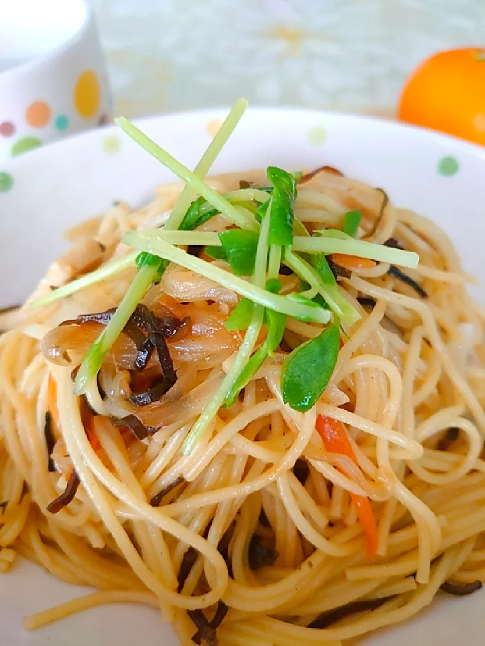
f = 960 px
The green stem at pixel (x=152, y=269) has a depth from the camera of 6.9 inches.
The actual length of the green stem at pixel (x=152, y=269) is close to 2.4 inches.
